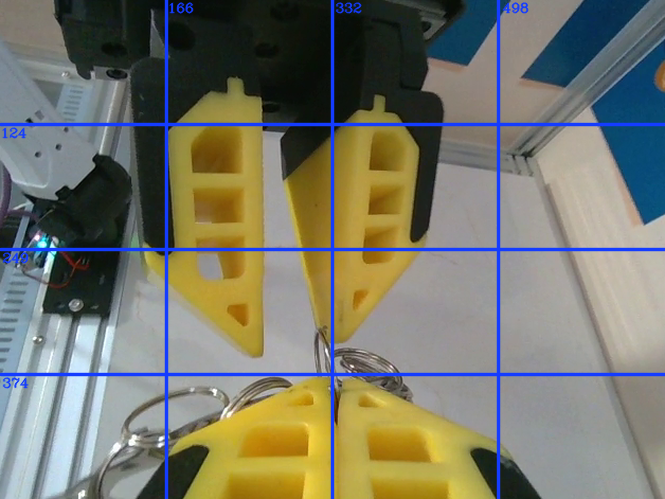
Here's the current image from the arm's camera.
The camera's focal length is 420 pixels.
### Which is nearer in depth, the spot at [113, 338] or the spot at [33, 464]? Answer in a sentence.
That would be the spot at [33, 464].

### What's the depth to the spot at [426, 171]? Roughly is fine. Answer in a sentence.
The depth is 116 mm.

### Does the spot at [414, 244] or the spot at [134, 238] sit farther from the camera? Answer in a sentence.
My answer is the spot at [134, 238].

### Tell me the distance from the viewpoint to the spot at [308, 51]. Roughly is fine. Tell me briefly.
Roughly 111 mm.

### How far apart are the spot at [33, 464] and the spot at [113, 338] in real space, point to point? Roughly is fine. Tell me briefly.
approx 138 mm

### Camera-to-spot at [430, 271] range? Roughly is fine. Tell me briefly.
647 mm from the camera.

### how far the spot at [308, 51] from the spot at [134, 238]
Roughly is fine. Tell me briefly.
499 mm

